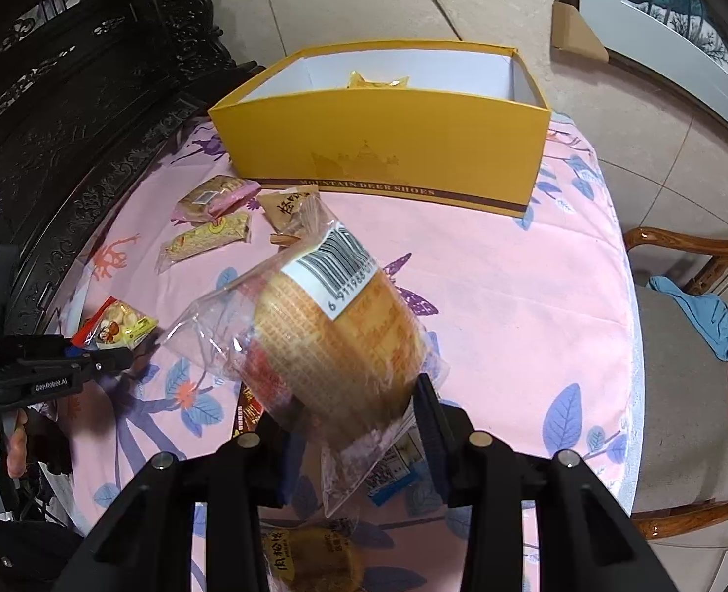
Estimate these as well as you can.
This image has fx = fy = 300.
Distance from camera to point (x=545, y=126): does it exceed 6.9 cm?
yes

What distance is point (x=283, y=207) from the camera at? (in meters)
0.273 m

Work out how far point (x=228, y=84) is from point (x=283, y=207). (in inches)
15.3 in

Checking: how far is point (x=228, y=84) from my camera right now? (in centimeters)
42.1 cm

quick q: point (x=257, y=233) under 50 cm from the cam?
yes

